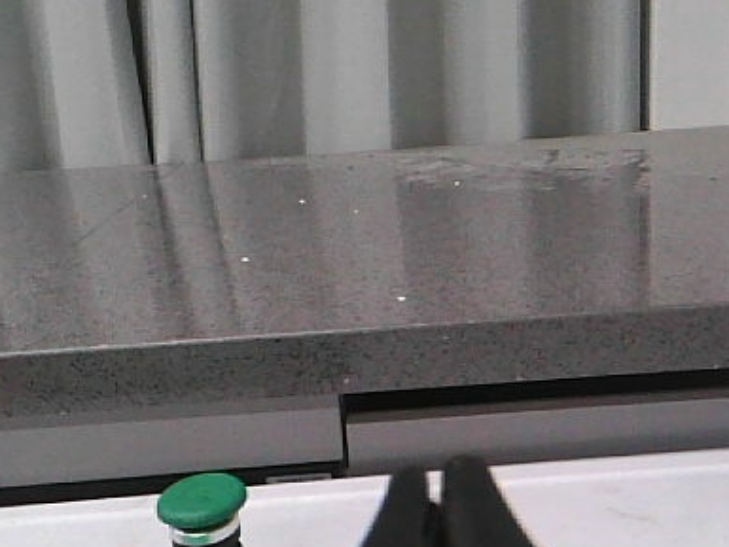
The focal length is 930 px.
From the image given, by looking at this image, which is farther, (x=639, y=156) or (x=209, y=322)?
(x=639, y=156)

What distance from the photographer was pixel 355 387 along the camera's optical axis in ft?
1.761

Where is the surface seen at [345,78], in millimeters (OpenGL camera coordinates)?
(-22, 233, -1123)

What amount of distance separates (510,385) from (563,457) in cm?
5.5

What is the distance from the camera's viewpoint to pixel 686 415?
21.80 inches

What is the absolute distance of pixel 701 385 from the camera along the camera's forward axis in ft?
1.848

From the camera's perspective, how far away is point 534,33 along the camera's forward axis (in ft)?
3.530

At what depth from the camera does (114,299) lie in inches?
24.47

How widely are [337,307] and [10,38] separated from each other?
2.439ft

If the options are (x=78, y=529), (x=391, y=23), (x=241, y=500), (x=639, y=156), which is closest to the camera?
(x=241, y=500)

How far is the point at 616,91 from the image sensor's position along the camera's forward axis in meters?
1.087

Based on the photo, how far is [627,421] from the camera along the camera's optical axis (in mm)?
555

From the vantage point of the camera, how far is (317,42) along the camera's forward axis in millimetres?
1123

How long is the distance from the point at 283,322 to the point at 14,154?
28.97 inches

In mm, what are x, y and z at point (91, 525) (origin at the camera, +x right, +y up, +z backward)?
(-153, -142, -541)

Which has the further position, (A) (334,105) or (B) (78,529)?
(A) (334,105)

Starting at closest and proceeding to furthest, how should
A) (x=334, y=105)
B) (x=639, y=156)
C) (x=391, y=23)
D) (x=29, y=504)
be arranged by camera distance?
(x=29, y=504) → (x=639, y=156) → (x=391, y=23) → (x=334, y=105)

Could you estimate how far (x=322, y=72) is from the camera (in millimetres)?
1133

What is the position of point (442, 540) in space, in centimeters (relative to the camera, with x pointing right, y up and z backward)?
(0.8, -2.6, -9.2)

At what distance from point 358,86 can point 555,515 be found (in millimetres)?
720

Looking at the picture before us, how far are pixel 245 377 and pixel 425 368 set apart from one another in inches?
4.04

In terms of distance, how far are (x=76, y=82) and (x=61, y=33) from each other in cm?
5.6
